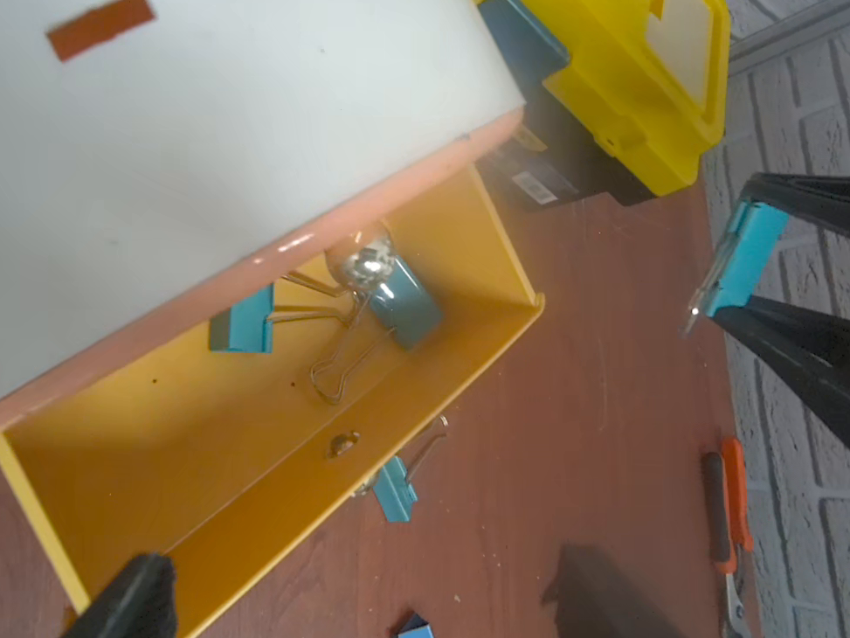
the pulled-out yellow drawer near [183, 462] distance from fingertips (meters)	0.181
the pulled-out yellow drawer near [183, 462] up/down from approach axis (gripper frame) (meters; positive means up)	-0.107
